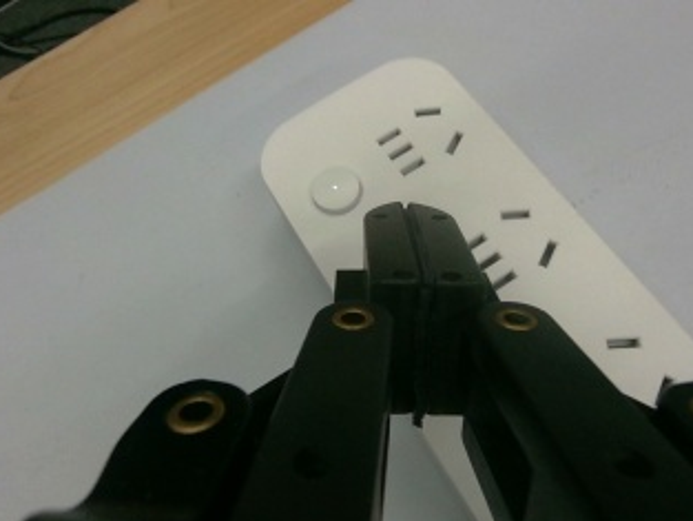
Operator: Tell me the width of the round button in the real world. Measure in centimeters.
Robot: 1.5 centimeters
